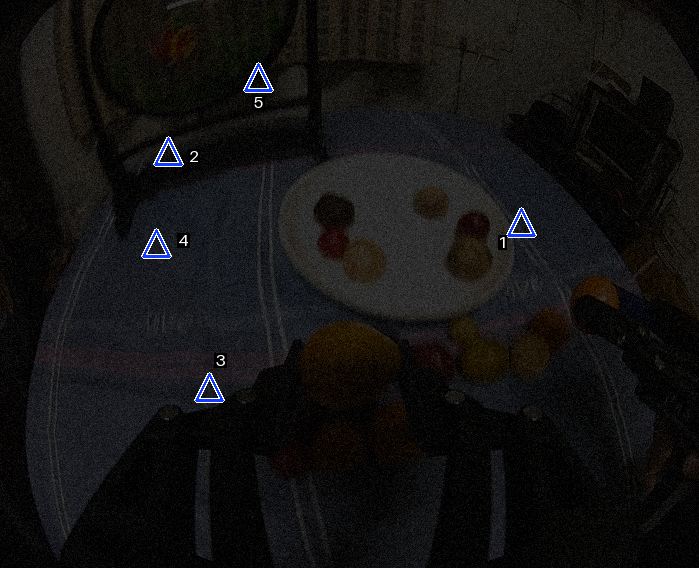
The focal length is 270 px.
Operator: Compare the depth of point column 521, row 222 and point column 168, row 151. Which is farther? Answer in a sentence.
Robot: Between point column 521, row 222 and point column 168, row 151, the more distant from the lens is point column 168, row 151.
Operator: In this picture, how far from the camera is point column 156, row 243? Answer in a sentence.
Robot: In camera coordinates, point column 156, row 243 has a depth of 28.3 cm.
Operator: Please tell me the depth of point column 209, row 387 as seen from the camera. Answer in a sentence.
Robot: In this image, the depth of point column 209, row 387 is roughly 18.3 cm.
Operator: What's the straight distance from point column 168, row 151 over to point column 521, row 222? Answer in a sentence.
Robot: The Euclidean distance from point column 168, row 151 to point column 521, row 222 measures 66.7 cm.
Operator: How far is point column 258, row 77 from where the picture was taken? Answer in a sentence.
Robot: The distance from the camera to point column 258, row 77 comes out to 27.7 cm.
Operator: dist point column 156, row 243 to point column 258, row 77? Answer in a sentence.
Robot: In the real scene, point column 156, row 243 and point column 258, row 77 are separated by 26.3 cm, point to point.
